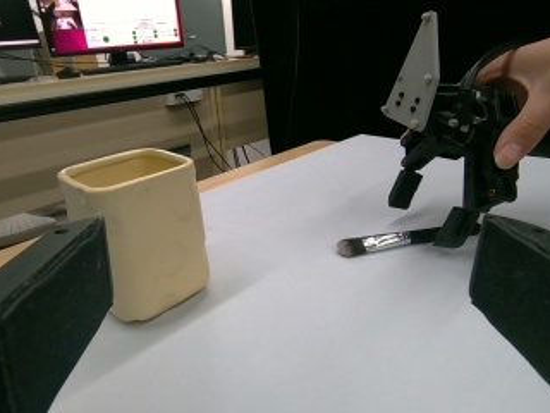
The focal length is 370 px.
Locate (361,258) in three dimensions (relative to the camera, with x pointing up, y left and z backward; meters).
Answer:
(-0.047, -0.077, -0.341)

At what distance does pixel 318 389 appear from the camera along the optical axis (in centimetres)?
21.6

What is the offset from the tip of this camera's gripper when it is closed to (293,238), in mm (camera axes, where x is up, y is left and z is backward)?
(-25, -16, -270)

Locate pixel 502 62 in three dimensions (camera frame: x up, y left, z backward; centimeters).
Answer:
(11.1, -17.6, -30.0)

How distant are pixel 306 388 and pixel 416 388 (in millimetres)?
62

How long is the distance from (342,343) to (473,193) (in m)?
0.162

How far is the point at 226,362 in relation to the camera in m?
0.237

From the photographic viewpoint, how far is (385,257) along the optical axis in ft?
1.126

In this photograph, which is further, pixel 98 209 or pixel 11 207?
pixel 11 207

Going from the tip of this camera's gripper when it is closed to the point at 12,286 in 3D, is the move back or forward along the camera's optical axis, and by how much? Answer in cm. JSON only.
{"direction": "back", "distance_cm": 5.5}

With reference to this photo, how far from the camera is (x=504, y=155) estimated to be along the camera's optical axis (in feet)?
0.917

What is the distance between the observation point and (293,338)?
0.836 ft

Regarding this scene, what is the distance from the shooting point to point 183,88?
1.278 metres

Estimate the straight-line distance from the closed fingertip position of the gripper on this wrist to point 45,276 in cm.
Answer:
6.6

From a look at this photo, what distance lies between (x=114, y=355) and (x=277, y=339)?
0.111 m

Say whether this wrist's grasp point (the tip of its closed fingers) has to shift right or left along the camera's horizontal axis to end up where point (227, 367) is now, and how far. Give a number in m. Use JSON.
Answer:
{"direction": "left", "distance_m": 0.032}

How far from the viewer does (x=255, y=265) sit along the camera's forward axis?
34.0 centimetres

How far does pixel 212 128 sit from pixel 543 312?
5.918 ft

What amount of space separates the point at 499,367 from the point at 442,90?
7.87 inches

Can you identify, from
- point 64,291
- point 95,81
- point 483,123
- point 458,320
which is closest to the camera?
point 64,291

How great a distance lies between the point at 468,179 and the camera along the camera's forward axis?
12.33 inches

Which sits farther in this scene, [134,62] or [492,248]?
[134,62]

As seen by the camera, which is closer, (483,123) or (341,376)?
(341,376)

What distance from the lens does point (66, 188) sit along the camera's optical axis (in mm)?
251

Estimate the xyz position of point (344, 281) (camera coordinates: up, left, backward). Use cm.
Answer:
(-6.1, -5.7, -31.1)

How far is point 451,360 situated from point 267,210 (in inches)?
10.32

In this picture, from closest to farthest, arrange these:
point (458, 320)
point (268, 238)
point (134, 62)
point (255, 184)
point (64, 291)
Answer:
point (64, 291)
point (458, 320)
point (268, 238)
point (255, 184)
point (134, 62)
